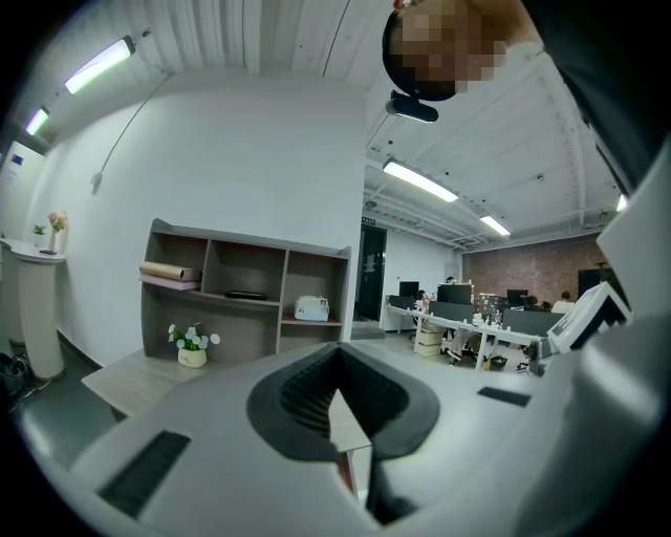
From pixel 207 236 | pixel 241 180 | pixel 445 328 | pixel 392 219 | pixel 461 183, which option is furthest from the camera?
pixel 392 219

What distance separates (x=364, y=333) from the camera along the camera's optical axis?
10.563 feet

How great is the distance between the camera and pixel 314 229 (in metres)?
0.713

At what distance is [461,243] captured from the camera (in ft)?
13.684

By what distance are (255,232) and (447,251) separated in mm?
5249

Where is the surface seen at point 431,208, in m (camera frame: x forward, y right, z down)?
(2.888, 1.933, -1.259)

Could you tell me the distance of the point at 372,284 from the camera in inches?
152.47

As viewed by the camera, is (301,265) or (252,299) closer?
(252,299)

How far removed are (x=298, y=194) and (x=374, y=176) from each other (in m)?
1.932

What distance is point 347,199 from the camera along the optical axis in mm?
777

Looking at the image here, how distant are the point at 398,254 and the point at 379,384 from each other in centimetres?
406.0

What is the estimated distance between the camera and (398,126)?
129.5cm

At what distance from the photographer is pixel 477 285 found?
376.7cm

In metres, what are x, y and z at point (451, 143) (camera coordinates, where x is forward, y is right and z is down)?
(1.325, 1.329, -1.480)

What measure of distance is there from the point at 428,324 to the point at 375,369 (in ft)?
9.879

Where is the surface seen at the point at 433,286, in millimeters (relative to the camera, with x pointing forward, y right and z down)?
(4044, 2681, 511)

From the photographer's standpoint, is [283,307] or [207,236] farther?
[283,307]

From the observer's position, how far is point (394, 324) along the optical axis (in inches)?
140.57

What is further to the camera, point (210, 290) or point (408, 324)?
point (408, 324)

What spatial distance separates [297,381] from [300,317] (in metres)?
0.542

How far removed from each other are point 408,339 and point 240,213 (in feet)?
12.175

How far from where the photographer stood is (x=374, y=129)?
1390 millimetres

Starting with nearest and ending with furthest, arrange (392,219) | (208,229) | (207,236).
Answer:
(207,236)
(208,229)
(392,219)
